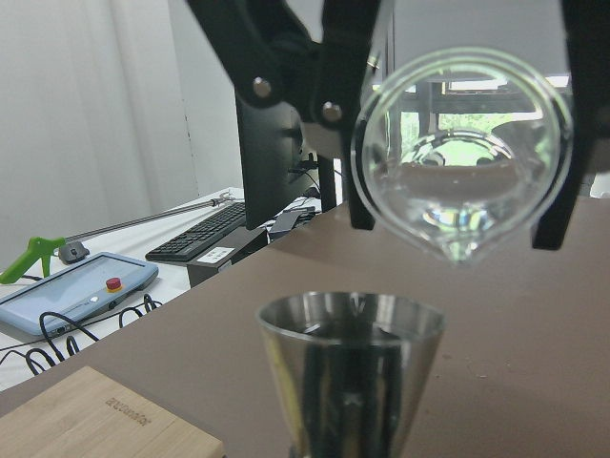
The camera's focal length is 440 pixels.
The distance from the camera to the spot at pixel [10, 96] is 2.22 m.
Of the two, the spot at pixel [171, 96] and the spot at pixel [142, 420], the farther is the spot at pixel [171, 96].
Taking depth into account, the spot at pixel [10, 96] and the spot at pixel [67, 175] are 0.48 m apart.
